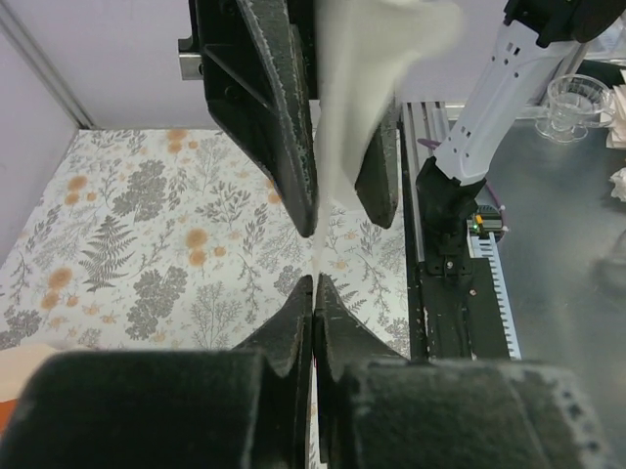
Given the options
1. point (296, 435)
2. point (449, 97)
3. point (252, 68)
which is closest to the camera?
point (296, 435)

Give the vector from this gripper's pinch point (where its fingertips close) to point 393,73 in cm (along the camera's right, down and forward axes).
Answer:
(2.4, -6.8, -3.5)

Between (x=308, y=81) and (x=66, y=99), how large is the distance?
34.83 inches

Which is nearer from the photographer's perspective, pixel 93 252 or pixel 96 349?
pixel 96 349

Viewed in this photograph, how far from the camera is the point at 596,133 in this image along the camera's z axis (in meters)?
0.74

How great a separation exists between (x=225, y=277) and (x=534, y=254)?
0.51 metres

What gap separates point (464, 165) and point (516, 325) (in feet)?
0.83

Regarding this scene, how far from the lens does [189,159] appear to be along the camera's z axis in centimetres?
77.9

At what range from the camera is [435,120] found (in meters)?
0.79

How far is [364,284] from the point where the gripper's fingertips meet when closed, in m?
0.47

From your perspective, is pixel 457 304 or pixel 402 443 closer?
pixel 402 443

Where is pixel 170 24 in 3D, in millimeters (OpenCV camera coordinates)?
(-270, -384, 691)

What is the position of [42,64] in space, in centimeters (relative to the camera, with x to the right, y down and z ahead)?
(-54.8, -33.9, 75.2)

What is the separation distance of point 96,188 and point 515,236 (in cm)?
78.5

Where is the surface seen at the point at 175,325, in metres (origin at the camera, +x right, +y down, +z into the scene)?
(-0.223, 0.141, 0.594)

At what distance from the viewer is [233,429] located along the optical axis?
3.0 centimetres

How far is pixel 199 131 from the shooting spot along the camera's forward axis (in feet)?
2.69

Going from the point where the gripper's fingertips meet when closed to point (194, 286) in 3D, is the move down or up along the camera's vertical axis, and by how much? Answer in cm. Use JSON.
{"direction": "down", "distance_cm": 6.4}

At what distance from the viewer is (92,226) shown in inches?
27.78

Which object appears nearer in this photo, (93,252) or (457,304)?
(457,304)

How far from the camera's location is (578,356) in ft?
1.74

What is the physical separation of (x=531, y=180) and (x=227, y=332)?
594 millimetres

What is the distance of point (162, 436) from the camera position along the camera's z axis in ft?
0.10

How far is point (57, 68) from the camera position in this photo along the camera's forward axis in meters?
0.77

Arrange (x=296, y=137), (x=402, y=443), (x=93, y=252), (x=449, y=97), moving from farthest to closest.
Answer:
1. (x=449, y=97)
2. (x=93, y=252)
3. (x=296, y=137)
4. (x=402, y=443)

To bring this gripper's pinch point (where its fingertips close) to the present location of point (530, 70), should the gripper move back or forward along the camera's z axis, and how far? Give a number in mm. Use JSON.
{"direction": "forward", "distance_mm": 244}

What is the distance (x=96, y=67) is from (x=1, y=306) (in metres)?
0.49
